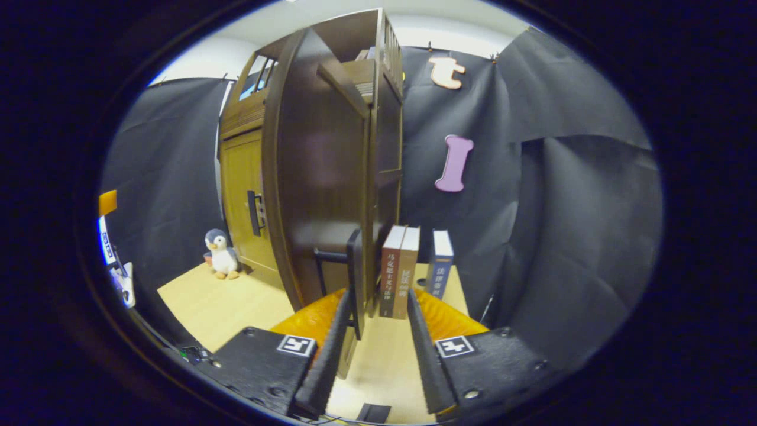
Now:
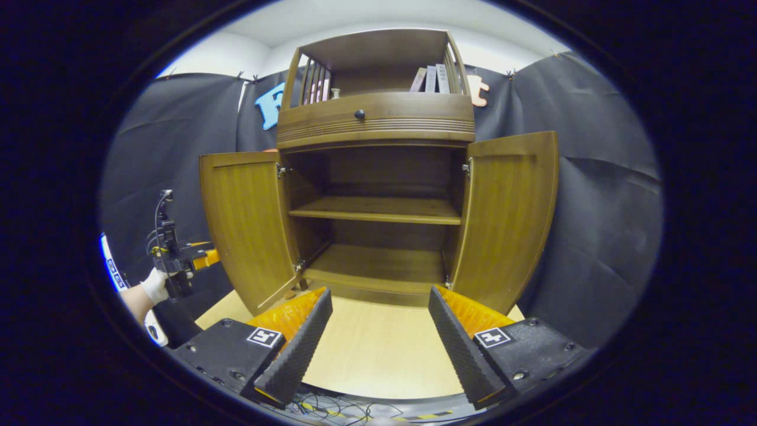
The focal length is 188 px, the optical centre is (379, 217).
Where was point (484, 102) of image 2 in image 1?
[457, 83]
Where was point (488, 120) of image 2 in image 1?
[463, 103]
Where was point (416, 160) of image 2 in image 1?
hidden
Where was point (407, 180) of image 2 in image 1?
hidden
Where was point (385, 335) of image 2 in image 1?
hidden
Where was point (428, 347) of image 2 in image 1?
hidden
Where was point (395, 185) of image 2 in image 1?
hidden
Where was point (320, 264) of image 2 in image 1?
hidden
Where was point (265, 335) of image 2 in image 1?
on the gripper
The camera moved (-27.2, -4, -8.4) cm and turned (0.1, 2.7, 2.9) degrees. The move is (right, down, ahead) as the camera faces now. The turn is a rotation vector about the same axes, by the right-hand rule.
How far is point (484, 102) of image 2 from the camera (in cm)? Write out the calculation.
Match in image 1: (457, 83)
Lens distortion: too large to triangulate
Depth ≈ 78.3 cm
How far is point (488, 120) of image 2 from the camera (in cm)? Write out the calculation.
Match in image 1: (463, 103)
Lens distortion: too large to triangulate
Depth ≈ 81.7 cm
